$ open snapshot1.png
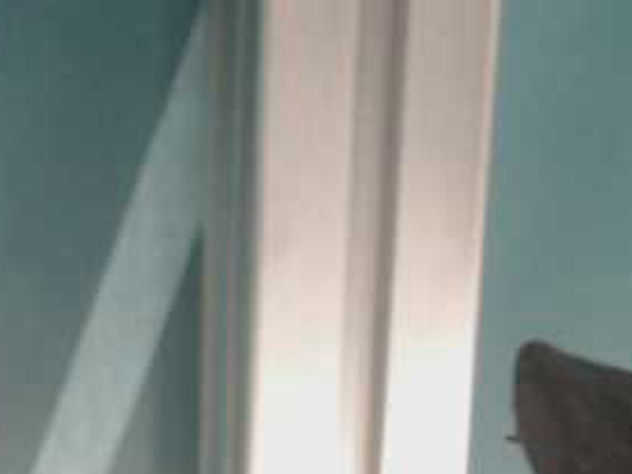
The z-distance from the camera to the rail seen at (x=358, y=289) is 0.185 m.
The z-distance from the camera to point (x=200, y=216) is 0.226 m.
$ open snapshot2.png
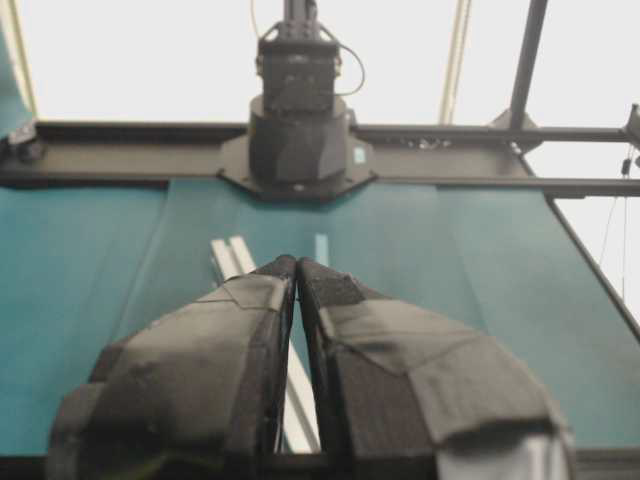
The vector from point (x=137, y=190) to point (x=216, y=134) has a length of 0.160 m.
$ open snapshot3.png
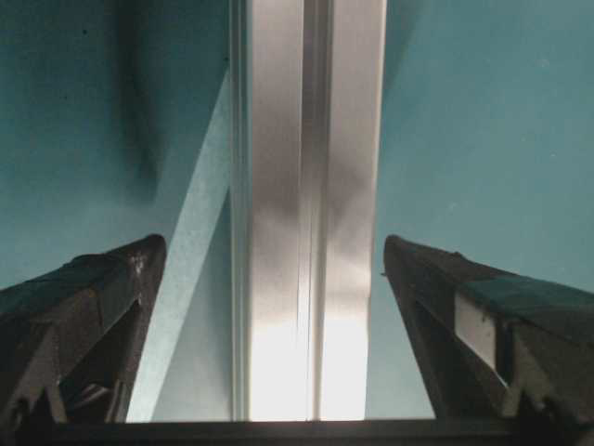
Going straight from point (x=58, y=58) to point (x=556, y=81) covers 0.147 m.
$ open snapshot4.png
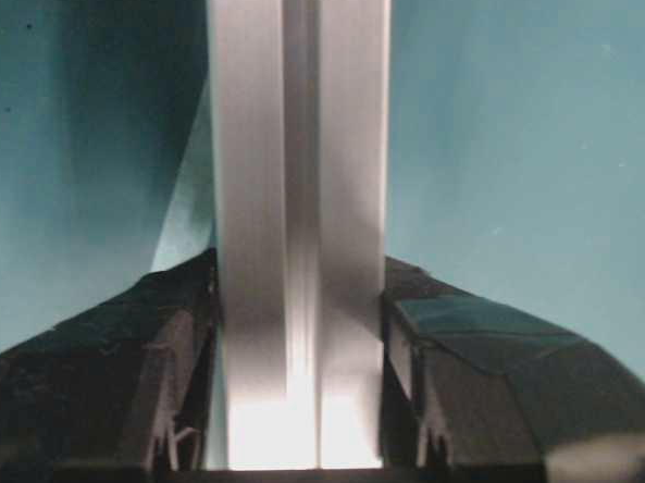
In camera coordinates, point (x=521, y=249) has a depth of 0.177 m.
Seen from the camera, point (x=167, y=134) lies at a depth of 0.160 m.
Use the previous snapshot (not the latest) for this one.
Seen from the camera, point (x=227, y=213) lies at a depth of 0.180 m.
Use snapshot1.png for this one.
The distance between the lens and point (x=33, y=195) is 0.221 m.
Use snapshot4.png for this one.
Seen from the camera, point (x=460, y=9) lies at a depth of 0.161 m.
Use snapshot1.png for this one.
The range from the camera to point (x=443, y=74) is 0.180 m.
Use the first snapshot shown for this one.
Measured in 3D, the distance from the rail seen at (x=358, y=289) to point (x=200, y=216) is 0.049 m.
